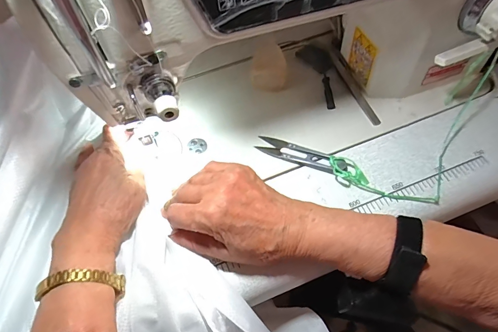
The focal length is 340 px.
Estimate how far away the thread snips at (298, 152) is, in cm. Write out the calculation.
Opposite edges: (255, 146), (333, 170)
Physical size ≈ 8.7 cm
Apparent size = √((333 - 255)² + (170 - 146)²) = 82 px
Distance = focal length × physical size / apparent size = 340 × 8.7 / 82 = 36.1 cm
